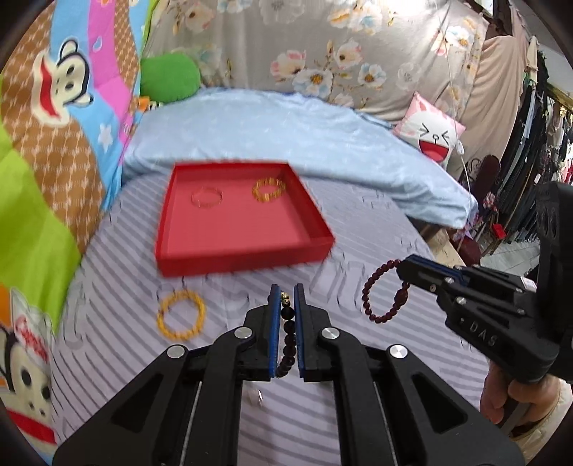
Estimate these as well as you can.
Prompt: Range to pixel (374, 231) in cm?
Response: 41.6 cm

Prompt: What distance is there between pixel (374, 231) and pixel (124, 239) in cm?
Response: 45.6 cm

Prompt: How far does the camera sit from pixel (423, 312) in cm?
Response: 29.1 cm

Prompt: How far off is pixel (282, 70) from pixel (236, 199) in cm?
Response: 95.0 cm

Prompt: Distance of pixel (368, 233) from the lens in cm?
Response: 40.8 cm

